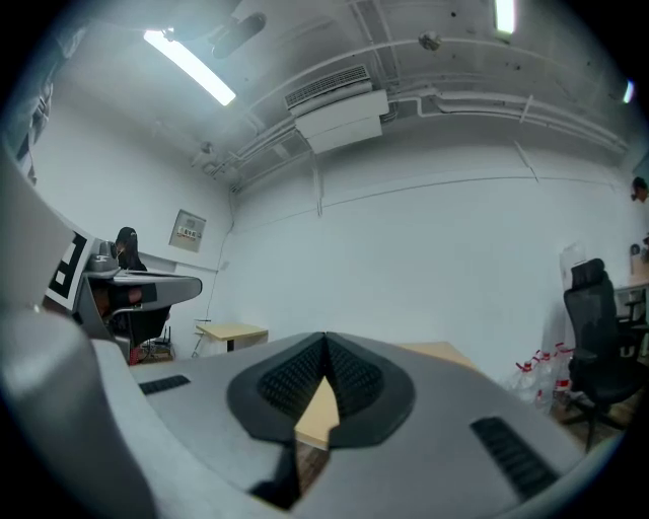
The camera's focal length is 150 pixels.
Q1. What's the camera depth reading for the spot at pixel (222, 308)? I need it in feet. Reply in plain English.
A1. The camera is 6.2 ft from the spot at pixel (222, 308).

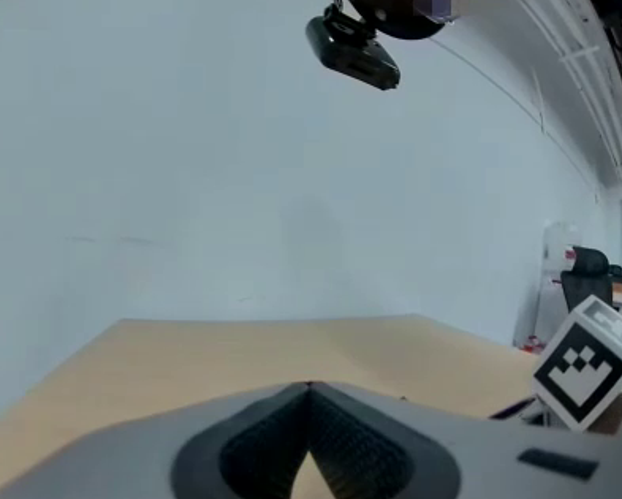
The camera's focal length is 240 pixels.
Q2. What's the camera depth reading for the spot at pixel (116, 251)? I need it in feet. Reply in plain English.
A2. The camera is 1.6 ft from the spot at pixel (116, 251).

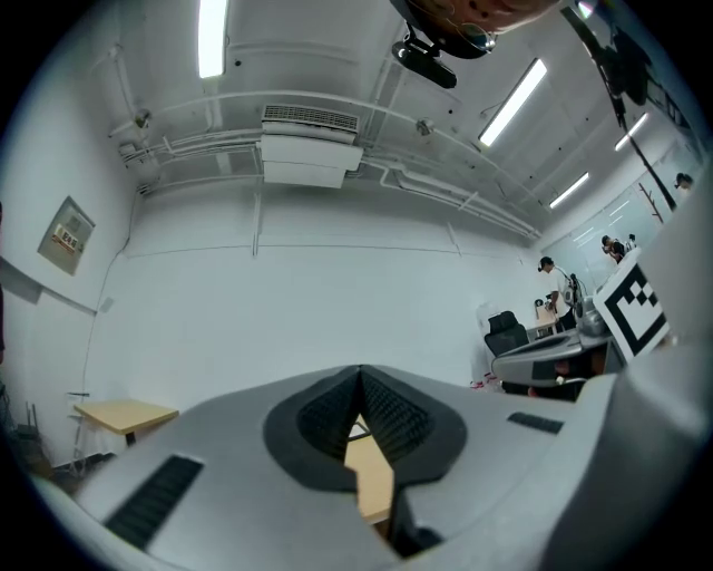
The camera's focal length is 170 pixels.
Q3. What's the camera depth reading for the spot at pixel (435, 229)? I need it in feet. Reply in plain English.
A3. The camera is 6.7 ft from the spot at pixel (435, 229).

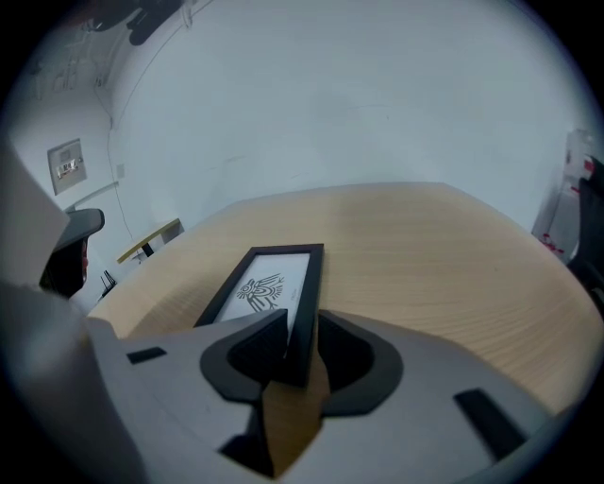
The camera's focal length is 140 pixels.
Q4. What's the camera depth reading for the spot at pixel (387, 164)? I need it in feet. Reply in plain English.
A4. The camera is 1.5 ft from the spot at pixel (387, 164).

